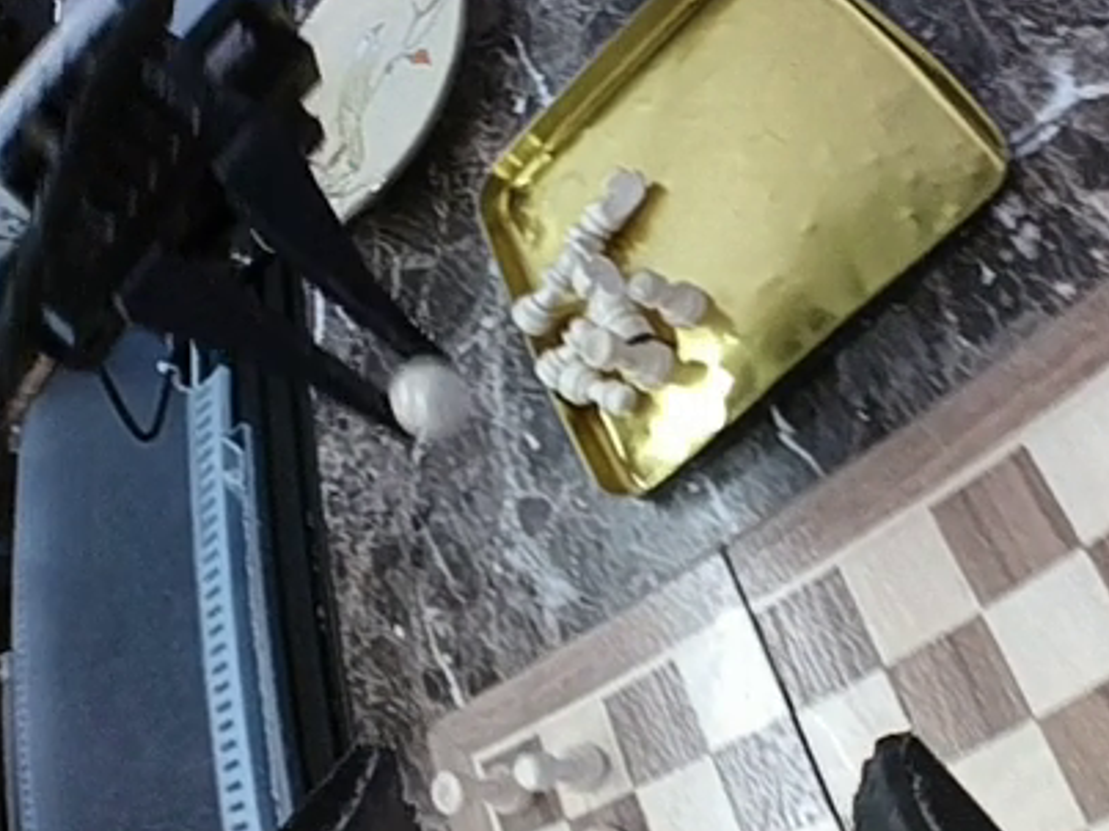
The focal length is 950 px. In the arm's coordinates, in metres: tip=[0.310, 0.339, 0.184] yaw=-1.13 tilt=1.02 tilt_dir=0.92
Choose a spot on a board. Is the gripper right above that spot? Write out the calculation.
Board: at (1088, 581)
Going straight down, the gripper lands at: (1006, 719)
Error right in the image ≈ 0.023 m
Error up in the image ≈ 0.031 m
Image right, in the arm's axes = (cos(yaw), sin(yaw)) = (cos(-1.13), sin(-1.13)) = (0.427, -0.904)
Image up, in the arm's axes = (-sin(yaw), cos(yaw)) = (0.904, 0.427)
Move = error right × image right + error up × image up = 0.023 × (0.427, -0.904) + 0.031 × (0.904, 0.427) = (0.038, -0.008) m
New position = tip + move = (0.310, 0.339) + (0.038, -0.008) = (0.348, 0.331) m
Length of the move = √(0.038² + (-0.008)²) = 0.039 m
Lined up (within 0.02 m)? 0.039 ≥ 0.02, so no
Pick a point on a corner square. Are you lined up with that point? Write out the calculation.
Corner square: at (1063, 637)
Going straight down, the gripper lands at: (1006, 719)
Error right in the image ≈ 0.017 m
Error up in the image ≈ 0.019 m
Image right, in the arm's axes = (cos(yaw), sin(yaw)) = (cos(-1.13), sin(-1.13)) = (0.427, -0.904)
Image up, in the arm's axes = (-sin(yaw), cos(yaw)) = (0.904, 0.427)
Move = error right × image right + error up × image up = 0.017 × (0.427, -0.904) + 0.019 × (0.904, 0.427) = (0.024, -0.007) m
New position = tip + move = (0.310, 0.339) + (0.024, -0.007) = (0.334, 0.332) m
Length of the move = √(0.024² + (-0.007)²) = 0.025 m
Lined up (within 0.02 m)? 0.025 ≥ 0.02, so no
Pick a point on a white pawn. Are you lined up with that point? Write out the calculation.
White pawn: at (582, 771)
Going straight down, the gripper lands at: (1006, 719)
Error right in the image ≈ -0.125 m
Error up in the image ≈ -0.013 m
Image right, in the arm's axes = (cos(yaw), sin(yaw)) = (cos(-1.13), sin(-1.13)) = (0.427, -0.904)
Image up, in the arm's axes = (-sin(yaw), cos(yaw)) = (0.904, 0.427)
Move = error right × image right + error up × image up = -0.125 × (0.427, -0.904) + (-0.013) × (0.904, 0.427) = (-0.065, 0.107) m
New position = tip + move = (0.310, 0.339) + (-0.065, 0.107) = (0.245, 0.446) m
Length of the move = √((-0.065)² + 0.107²) = 0.125 m
Lined up (within 0.02 m)? 0.125 ≥ 0.02, so no
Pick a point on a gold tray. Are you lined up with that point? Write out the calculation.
Gold tray: at (802, 138)
Going straight down, the gripper lands at: (1006, 719)
Error right in the image ≈ -0.052 m
Error up in the image ≈ 0.194 m
Image right, in the arm's axes = (cos(yaw), sin(yaw)) = (cos(-1.13), sin(-1.13)) = (0.427, -0.904)
Image up, in the arm's axes = (-sin(yaw), cos(yaw)) = (0.904, 0.427)
Move = error right × image right + error up × image up = -0.052 × (0.427, -0.904) + 0.194 × (0.904, 0.427) = (0.153, 0.130) m
New position = tip + move = (0.310, 0.339) + (0.153, 0.130) = (0.463, 0.469) m
Length of the move = √(0.153² + 0.130²) = 0.201 m
Lined up (within 0.02 m)? 0.201 ≥ 0.02, so no
